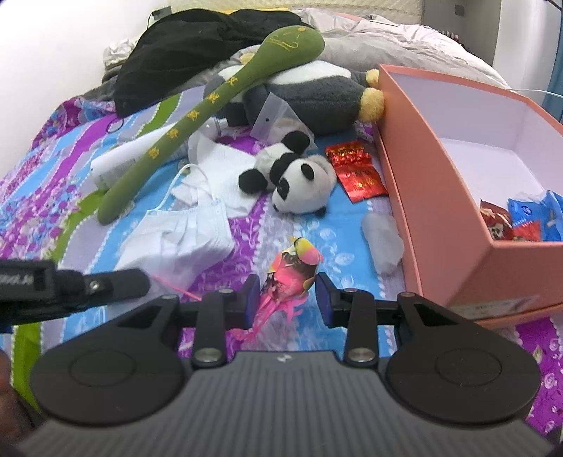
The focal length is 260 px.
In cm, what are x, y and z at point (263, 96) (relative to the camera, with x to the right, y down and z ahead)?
(-3.2, -17.3, 35.0)

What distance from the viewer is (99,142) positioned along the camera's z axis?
456 millimetres

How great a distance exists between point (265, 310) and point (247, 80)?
32.2cm

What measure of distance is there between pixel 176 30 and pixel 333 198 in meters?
0.606

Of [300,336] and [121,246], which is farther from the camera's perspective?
[121,246]

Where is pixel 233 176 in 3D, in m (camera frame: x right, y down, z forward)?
(-0.066, -0.051, 0.324)

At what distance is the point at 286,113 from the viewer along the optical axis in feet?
1.082

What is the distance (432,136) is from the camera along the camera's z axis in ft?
0.527

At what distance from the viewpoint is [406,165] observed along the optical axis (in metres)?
0.226

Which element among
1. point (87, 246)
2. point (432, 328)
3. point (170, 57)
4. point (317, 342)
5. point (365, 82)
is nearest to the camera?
point (432, 328)

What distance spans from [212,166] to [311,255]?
247mm

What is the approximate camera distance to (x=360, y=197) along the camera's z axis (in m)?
0.288

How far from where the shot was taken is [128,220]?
29.1cm

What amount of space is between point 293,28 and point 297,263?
0.395 metres

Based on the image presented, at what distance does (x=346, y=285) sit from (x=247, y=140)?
0.277 m

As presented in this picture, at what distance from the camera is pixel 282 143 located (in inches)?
12.04

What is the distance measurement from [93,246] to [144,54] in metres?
0.504

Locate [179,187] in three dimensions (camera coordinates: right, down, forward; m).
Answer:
(-0.139, -0.038, 0.321)

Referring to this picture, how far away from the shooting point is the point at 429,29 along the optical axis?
899 mm

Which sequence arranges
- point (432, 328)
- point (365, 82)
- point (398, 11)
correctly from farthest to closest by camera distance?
point (398, 11) → point (365, 82) → point (432, 328)

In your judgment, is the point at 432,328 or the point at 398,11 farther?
the point at 398,11

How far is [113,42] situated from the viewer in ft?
4.164

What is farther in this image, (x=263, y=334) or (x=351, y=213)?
(x=351, y=213)
